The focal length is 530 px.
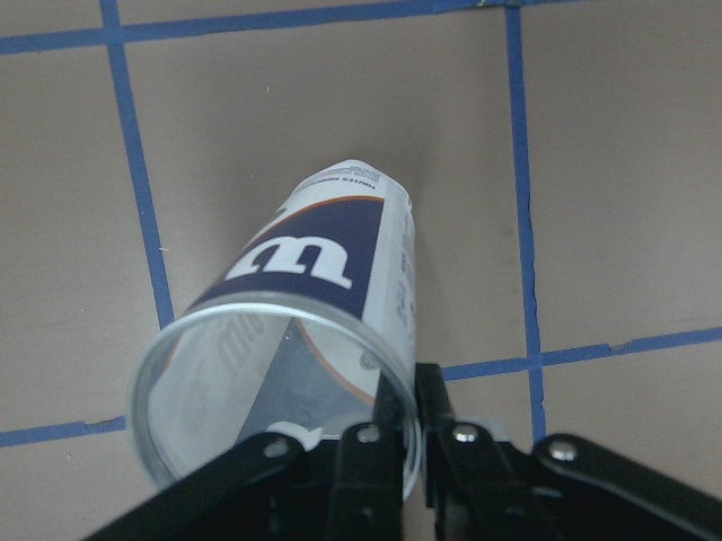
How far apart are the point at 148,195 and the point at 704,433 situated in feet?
1.386

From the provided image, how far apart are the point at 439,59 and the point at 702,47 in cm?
17.6

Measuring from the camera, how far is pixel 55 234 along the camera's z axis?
0.321 metres

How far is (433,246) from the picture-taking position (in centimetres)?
34.6

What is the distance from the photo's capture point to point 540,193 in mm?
348

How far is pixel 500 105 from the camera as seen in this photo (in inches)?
13.26

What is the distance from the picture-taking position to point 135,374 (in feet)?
0.549

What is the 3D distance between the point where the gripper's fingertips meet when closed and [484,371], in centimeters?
21.7

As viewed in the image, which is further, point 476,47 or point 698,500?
point 476,47

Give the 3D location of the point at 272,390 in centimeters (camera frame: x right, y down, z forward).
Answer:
(-4.0, 4.9, 21.4)

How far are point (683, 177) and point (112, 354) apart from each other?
39.4 centimetres

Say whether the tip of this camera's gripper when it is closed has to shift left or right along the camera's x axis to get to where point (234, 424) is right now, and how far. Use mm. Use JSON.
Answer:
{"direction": "left", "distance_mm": 64}

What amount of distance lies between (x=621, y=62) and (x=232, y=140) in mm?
253

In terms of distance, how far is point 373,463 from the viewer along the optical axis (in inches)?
4.11

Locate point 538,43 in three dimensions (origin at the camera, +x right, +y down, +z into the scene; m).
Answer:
(0.107, -0.143, 0.333)

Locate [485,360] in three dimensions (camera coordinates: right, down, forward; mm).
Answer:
(79, 63, 362)

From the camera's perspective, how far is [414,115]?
13.08 inches

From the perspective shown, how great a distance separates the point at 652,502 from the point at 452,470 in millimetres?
35

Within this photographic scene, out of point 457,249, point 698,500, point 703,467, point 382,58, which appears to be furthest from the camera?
point 703,467

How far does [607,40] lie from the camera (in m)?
0.337

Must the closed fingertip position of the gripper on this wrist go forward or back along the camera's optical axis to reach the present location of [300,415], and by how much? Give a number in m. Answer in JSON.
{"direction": "forward", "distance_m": 0.060}

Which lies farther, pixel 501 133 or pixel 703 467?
pixel 703 467

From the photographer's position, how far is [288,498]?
0.105 meters

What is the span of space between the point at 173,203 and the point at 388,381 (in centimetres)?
23.1

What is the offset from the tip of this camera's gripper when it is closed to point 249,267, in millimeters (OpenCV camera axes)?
(-48, -39, 0)

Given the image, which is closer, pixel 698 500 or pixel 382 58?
pixel 698 500

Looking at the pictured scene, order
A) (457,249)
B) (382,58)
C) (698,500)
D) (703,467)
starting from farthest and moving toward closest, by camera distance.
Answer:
(703,467) > (457,249) > (382,58) > (698,500)
